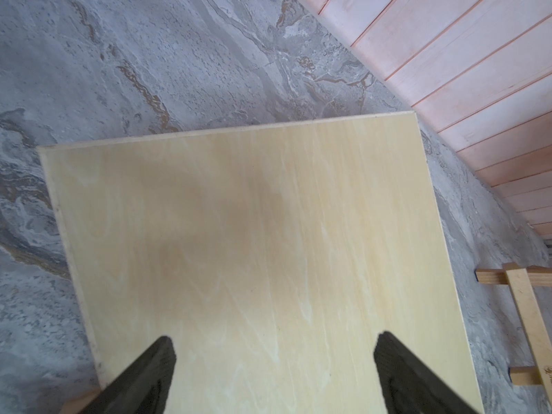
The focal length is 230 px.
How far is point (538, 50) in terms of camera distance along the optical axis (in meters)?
0.283

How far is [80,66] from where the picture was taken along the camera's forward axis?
166 millimetres

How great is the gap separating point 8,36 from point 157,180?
131 millimetres

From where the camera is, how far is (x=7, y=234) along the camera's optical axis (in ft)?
0.433

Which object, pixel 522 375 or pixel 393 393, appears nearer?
pixel 393 393

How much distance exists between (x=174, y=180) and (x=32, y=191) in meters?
0.084

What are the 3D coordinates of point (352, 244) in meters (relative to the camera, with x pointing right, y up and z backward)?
(0.060, -0.028, -0.182)

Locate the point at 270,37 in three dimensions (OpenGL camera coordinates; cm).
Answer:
(-0.6, 17.1, -25.4)

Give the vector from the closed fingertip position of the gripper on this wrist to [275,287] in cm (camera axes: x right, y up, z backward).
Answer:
(-0.1, 0.1, -6.1)

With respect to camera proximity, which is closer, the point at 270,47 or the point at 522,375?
the point at 270,47

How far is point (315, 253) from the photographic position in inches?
6.67

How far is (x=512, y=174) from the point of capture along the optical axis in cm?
44.4

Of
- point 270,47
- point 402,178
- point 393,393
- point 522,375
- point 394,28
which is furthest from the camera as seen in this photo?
point 522,375

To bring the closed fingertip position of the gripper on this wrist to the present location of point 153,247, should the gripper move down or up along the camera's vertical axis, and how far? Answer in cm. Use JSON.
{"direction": "up", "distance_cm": 3.0}

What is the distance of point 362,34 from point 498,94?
0.215 meters

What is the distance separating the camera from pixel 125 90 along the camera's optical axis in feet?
0.578

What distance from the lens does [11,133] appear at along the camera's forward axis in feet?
0.464

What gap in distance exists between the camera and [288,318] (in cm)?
15.5

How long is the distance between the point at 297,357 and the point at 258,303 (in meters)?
0.043

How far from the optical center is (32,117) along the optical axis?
148mm

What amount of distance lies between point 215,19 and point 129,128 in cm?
13.6

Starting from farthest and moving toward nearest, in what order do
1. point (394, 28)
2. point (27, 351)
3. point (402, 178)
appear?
point (394, 28) > point (402, 178) > point (27, 351)

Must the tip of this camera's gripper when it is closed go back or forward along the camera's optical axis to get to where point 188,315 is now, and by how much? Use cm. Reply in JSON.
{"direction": "forward", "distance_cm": 4.2}

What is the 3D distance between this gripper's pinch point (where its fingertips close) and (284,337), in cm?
6.4

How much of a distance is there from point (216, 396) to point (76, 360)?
8.5 centimetres

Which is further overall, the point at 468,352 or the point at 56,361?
the point at 468,352

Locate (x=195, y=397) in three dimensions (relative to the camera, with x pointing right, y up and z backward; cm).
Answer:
(-4.6, -10.2, -13.0)
